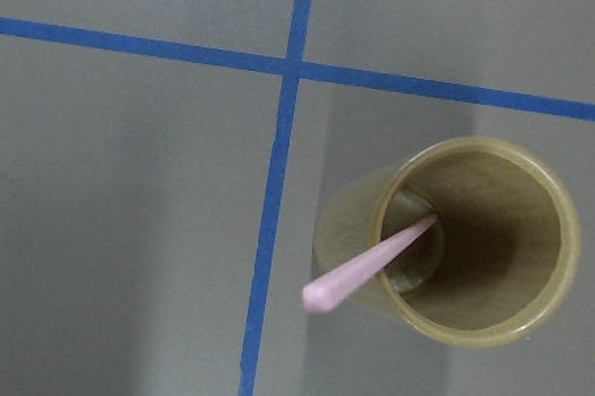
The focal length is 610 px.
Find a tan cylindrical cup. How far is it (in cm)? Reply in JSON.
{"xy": [490, 272], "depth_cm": 28.7}
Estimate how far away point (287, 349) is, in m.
0.361
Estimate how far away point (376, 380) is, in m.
0.361
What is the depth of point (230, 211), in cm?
36.2
